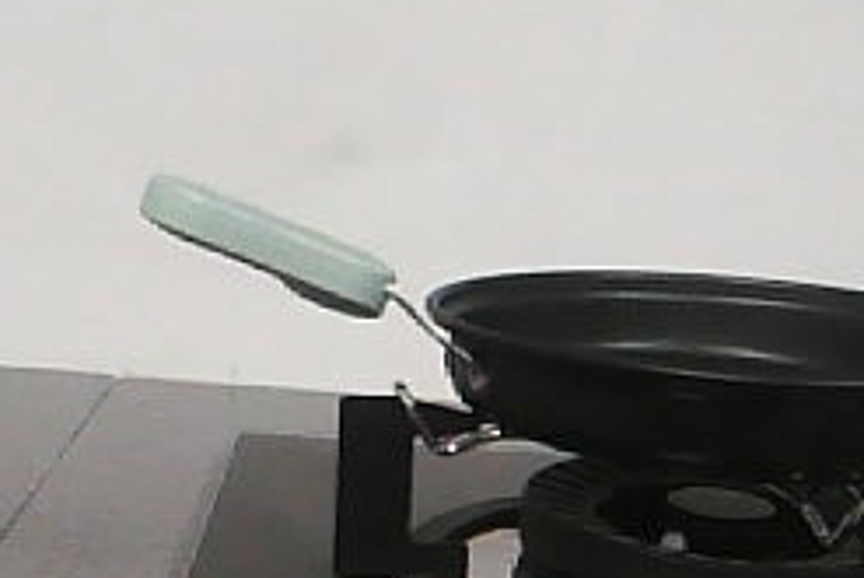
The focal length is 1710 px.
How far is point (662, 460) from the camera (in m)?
0.396
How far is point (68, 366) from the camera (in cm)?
73.2
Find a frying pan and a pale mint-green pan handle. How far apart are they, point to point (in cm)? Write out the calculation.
Frying pan: pixel (634, 369), depth ≈ 38.6 cm
Pale mint-green pan handle: pixel (316, 264), depth ≈ 40.6 cm
Difference in the image plane ≈ 7.8 cm
Depth difference = 40.6 - 38.6 = 2.0 cm
Total distance = sqrt(difference in the image plane^2 + depth difference^2) = sqrt(7.8^2 + 2.0^2) = 8.1 cm
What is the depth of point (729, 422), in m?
0.384
